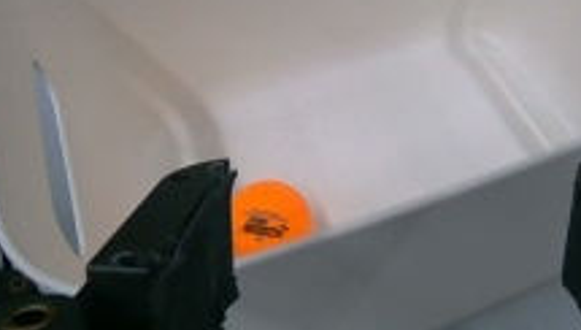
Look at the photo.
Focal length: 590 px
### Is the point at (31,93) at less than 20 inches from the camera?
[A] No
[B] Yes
B

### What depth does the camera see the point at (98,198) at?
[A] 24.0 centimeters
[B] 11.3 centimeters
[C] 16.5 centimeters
A

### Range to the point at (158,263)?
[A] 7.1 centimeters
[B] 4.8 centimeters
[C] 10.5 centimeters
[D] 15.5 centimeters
A

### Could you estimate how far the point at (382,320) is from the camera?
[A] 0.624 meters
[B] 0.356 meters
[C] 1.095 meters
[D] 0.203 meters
D

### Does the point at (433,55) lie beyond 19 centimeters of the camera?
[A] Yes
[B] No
A

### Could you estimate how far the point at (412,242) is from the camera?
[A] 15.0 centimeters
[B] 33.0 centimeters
A

